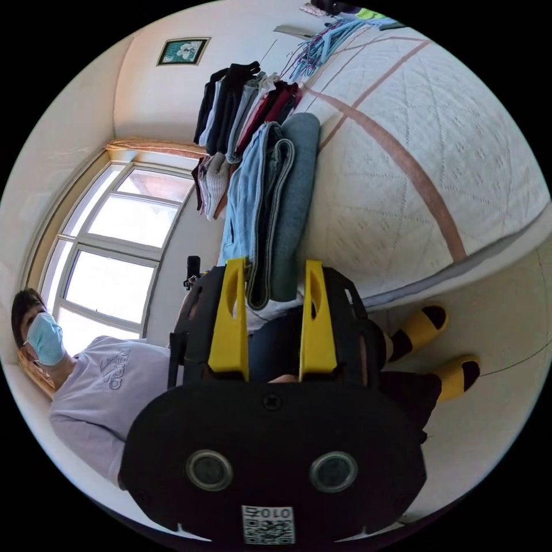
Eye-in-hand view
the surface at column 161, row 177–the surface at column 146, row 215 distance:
28.1 in
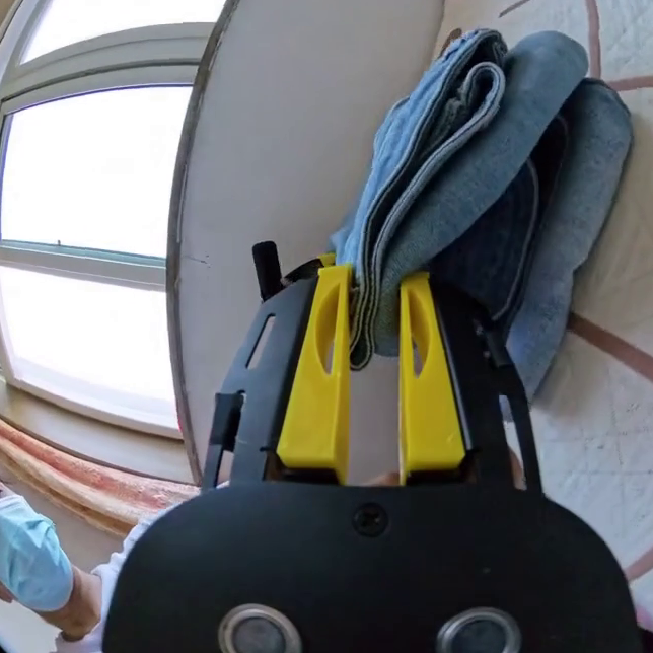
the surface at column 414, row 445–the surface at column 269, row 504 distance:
1.4 in
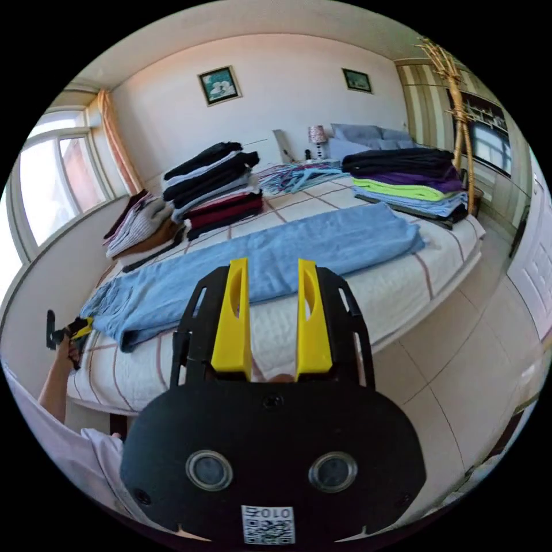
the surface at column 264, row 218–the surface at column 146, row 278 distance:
19.9 in
